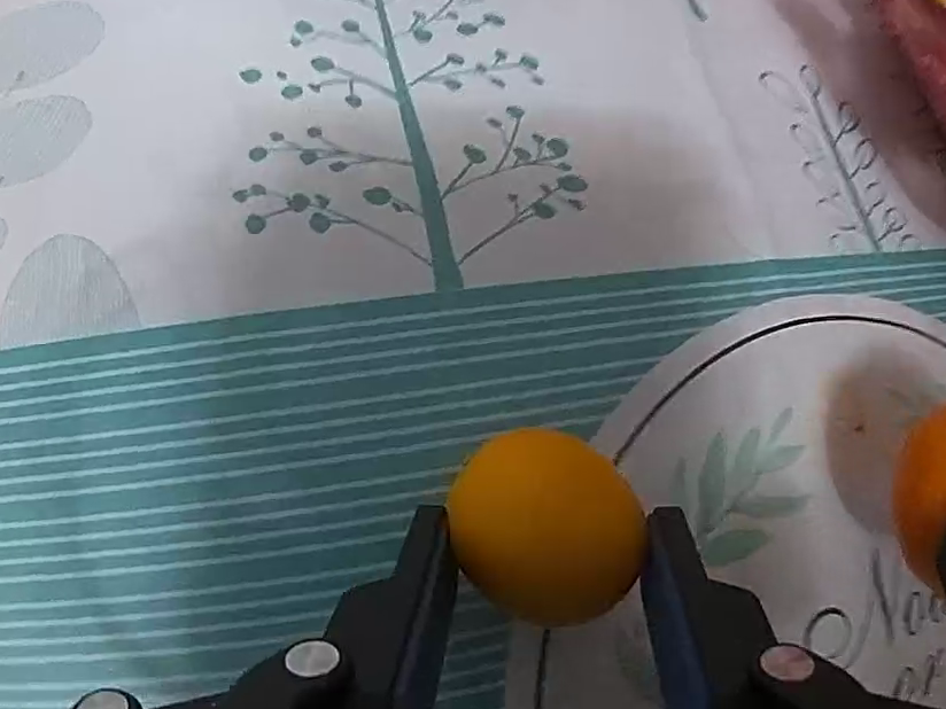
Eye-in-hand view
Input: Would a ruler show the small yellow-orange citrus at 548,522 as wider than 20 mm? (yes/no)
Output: Yes
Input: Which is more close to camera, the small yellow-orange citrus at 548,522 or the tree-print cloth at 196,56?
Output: Should be the small yellow-orange citrus.
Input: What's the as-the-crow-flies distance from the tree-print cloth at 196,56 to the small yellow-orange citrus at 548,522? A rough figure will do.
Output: Around 0.15 m.
